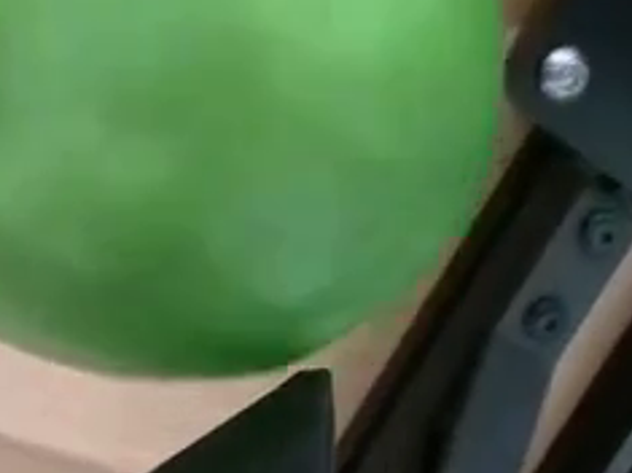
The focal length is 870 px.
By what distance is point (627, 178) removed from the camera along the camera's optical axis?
6.58 inches

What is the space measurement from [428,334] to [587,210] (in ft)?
0.14

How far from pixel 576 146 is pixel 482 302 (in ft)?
0.12

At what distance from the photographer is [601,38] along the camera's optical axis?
0.16 meters

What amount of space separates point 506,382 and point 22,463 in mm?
95

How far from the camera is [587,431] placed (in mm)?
209

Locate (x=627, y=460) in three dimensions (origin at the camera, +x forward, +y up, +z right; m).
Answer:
(0.203, -0.055, 0.076)

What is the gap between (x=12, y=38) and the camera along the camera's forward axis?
0.10m

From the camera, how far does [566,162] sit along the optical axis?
0.17 m

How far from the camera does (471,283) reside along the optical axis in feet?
0.58

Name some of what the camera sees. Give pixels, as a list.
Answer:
- green apple [162,84]

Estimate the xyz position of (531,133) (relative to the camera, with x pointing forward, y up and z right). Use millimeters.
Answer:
(178, 22, 45)

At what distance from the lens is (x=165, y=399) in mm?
181

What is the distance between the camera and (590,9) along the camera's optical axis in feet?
0.51

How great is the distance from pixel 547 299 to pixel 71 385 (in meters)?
0.09
